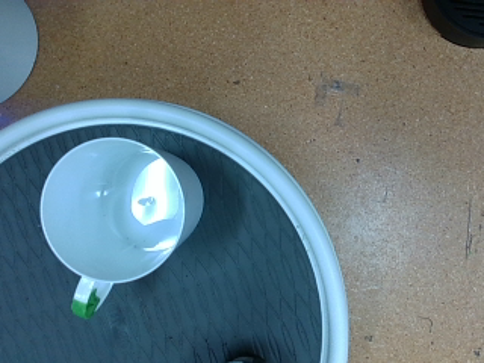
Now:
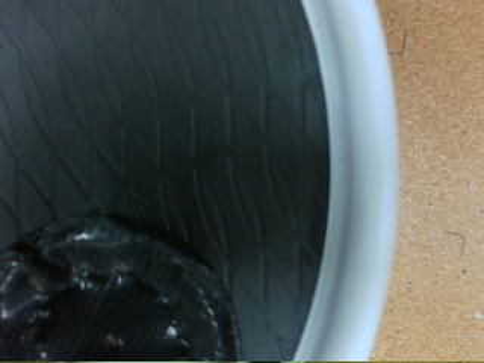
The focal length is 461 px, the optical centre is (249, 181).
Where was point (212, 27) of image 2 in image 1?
[271, 267]
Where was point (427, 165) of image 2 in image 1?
[404, 273]
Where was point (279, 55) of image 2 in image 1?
[298, 278]
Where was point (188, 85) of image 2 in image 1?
[261, 291]
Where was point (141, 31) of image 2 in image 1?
[242, 269]
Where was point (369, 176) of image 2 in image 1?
[336, 333]
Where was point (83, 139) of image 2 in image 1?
[220, 314]
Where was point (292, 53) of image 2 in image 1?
[304, 277]
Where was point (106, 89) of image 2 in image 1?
[229, 293]
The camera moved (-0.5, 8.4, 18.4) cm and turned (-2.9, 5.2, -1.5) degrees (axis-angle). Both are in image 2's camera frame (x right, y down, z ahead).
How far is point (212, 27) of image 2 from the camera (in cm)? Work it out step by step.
Match in image 1: (271, 267)
Lens distortion: small
Without the rotation = (271, 267) rotated by (2.9, -5.2, 1.5) degrees = (227, 243)
Disparity in y = 243 - 27 = 216 px
Pixels from centre = 243 - 181 = 62 px
Depth = (focal length * move down - pixels from centre * move ahead) / disparity = (461 * 8.4 - 62 * 18.4) / 216 = (3872.4 - 1140.8) / 216 = 2731.6 / 216 = 12.6 cm
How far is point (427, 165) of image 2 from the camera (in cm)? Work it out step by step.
Match in image 1: (404, 273)
Lens distortion: small
Without the rotation = (404, 273) rotated by (2.9, -5.2, 1.5) degrees = (355, 250)
Disparity in y = 250 - 165 = 85 px
Pixels from centre = 250 - 181 = 69 px
Depth = (focal length * move down - pixels from centre * move ahead) / disparity = (461 * 8.4 - 69 * 18.4) / 85 = (3872.4 - 1269.6) / 85 = 2602.8 / 85 = 30.6 cm
